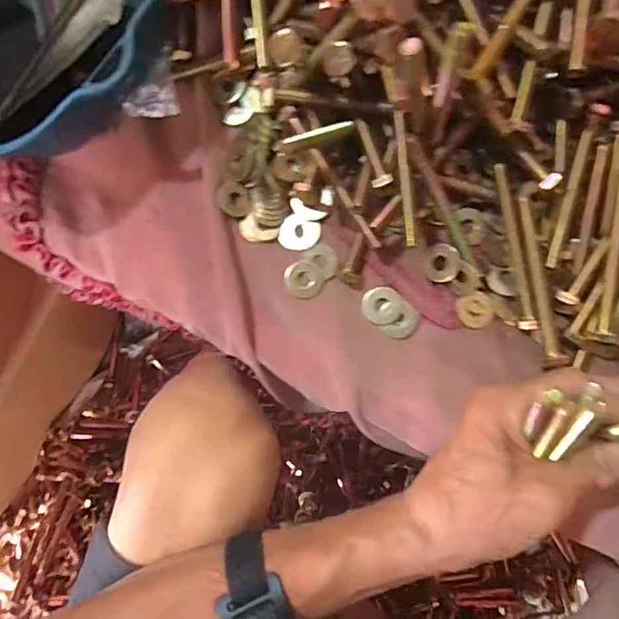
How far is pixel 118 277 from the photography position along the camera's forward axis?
348 millimetres

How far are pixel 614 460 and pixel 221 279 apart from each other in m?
0.248

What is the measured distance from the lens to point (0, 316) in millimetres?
577

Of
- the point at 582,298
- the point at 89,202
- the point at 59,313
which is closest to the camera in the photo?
the point at 582,298

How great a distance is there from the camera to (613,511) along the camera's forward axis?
32.7cm

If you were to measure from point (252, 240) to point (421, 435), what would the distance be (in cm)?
17.0

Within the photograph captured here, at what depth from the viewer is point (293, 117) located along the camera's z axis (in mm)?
322

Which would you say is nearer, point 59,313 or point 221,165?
point 221,165

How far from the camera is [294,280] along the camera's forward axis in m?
0.340

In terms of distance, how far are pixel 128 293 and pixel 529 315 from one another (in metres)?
0.267

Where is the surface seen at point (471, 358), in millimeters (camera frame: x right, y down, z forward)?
(104, 32, 328)

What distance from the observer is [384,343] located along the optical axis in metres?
0.336

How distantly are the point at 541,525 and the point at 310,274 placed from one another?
0.636 feet

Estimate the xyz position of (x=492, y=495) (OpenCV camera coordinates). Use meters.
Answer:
(0.091, 0.093, 0.255)

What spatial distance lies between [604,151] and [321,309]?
0.659 ft

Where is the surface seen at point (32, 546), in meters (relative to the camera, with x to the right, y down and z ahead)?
(-0.346, 0.296, 0.636)

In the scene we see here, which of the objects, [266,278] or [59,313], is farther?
[59,313]

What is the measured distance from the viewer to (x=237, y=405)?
0.339 metres

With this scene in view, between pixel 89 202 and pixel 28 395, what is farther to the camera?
pixel 28 395

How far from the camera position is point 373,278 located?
0.339 metres

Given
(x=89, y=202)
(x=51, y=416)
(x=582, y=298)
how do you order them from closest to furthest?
(x=582, y=298)
(x=89, y=202)
(x=51, y=416)

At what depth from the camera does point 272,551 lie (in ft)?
0.912

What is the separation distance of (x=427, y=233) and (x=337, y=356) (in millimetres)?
101
